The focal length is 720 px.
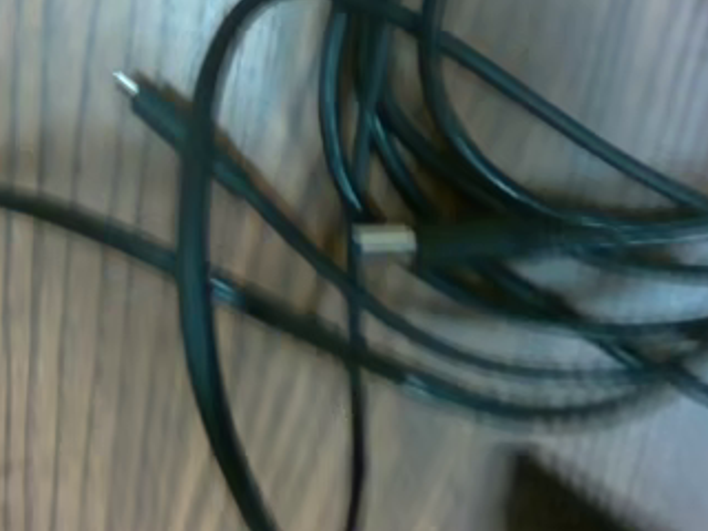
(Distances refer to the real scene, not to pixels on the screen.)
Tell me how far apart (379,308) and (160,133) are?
73 millimetres

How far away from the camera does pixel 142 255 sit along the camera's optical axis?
188 millimetres

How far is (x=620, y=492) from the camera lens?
0.213 meters

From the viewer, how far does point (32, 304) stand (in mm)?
193

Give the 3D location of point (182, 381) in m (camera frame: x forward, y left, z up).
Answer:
(0.201, 0.049, -0.033)

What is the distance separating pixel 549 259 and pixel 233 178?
83mm

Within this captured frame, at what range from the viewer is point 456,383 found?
0.663ft

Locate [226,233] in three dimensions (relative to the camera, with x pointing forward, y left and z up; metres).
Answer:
(0.188, 0.034, 0.009)

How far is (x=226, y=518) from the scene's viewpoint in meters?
0.214

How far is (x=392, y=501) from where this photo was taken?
21.3 centimetres

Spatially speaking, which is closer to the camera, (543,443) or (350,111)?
(350,111)

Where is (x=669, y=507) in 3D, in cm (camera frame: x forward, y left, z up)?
(21.4, -8.4, -6.5)

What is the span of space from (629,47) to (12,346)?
0.180m

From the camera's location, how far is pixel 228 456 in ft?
0.671

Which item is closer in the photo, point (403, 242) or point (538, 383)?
point (403, 242)

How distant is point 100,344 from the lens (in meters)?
0.197

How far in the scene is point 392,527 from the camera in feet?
0.706

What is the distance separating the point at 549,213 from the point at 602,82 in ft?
0.111

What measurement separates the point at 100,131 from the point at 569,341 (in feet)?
0.441

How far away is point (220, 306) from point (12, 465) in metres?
0.084
